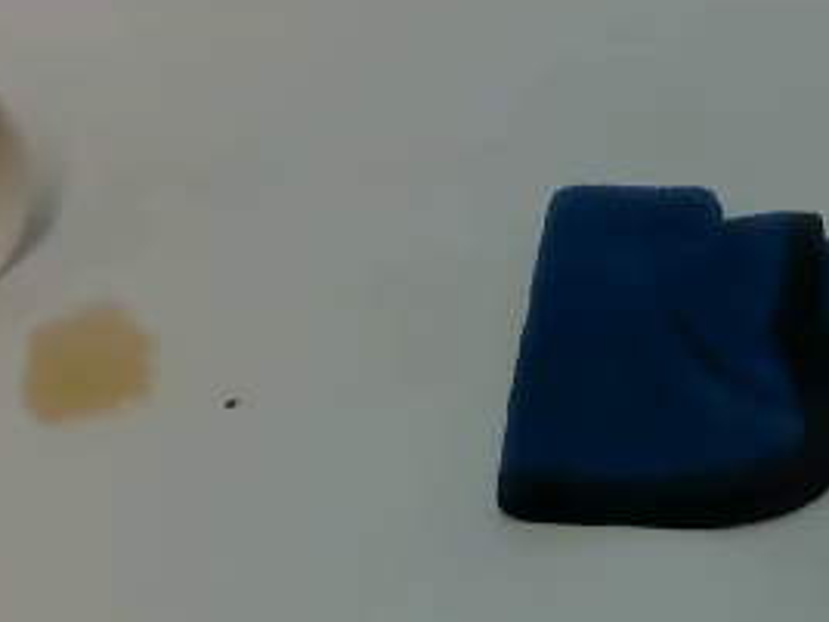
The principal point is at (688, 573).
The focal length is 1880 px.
Give me the signed offset of the rag from the camera along each of the axes x right, y down, z forward, in inches.
Answer:
-0.2, -2.5, 22.7
With axes x right, y down, z forward, give the vector in inches that goes from the camera to the stain.
Answer:
-7.5, -2.6, 23.6
